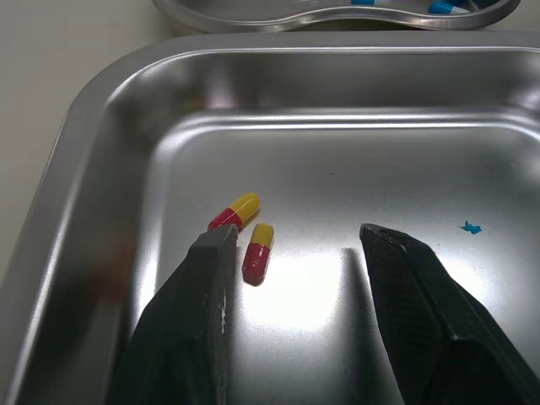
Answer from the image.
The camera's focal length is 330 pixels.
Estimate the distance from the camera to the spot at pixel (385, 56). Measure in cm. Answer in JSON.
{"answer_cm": 12.5}
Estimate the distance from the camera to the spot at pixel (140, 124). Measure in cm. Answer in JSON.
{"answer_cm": 12.3}
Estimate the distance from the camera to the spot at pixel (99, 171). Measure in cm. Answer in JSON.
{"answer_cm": 10.1}
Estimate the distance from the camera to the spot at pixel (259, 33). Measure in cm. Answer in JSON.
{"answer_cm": 12.8}
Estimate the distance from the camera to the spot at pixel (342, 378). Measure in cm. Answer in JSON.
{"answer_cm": 9.1}
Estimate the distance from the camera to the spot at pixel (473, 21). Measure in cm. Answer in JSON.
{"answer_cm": 14.0}
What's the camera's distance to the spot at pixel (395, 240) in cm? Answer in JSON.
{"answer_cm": 7.9}
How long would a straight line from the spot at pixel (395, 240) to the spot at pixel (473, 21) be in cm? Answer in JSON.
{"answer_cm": 11.8}
